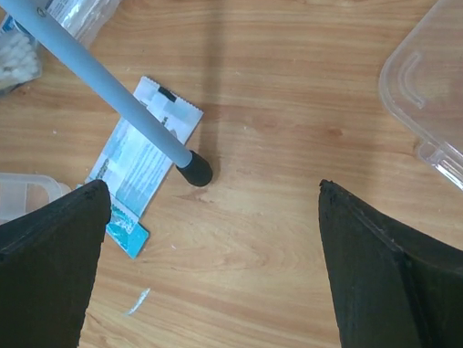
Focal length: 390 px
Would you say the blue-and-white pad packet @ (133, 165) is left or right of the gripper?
left

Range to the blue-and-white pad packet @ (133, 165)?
31.2 cm

